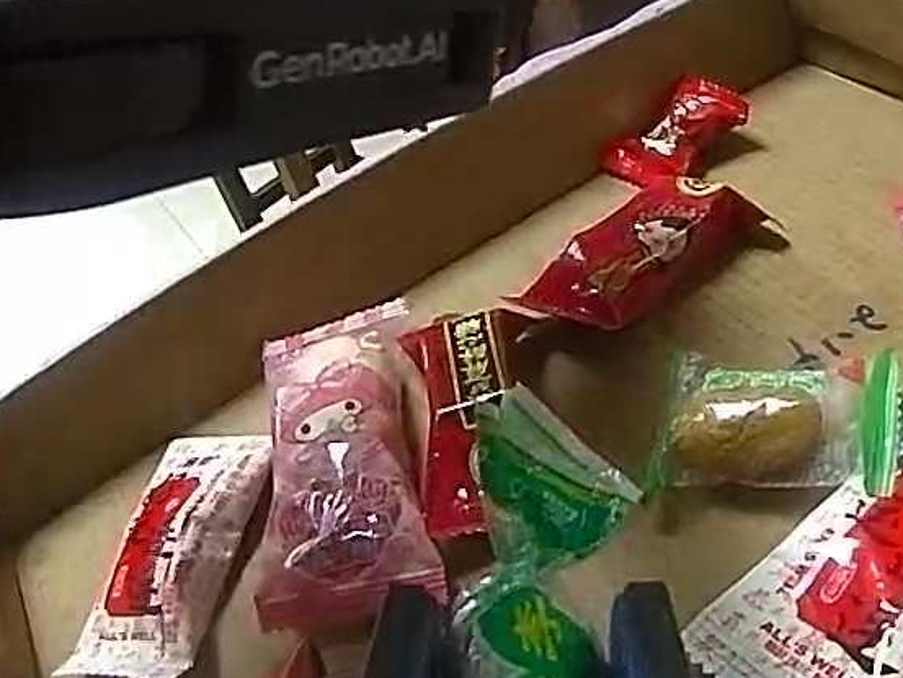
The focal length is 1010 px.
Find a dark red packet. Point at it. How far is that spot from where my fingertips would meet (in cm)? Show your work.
Where the fingertips would meet: at (536, 627), depth ≈ 12.9 cm
Dark red packet: at (627, 263), depth ≈ 23.9 cm
Forward = object depth - fingertip depth = 23.9 - 12.9 = 11.0 cm
Right of the fingertips ≈ 2.3 cm
Down from the fingertips ≈ -5.7 cm
Distance = √(forward² + right² + down²) = √(11.0² + 2.3² + (-5.7)²) = 12.6 cm
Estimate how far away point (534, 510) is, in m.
0.13
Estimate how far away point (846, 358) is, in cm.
22.0
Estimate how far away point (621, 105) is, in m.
0.29
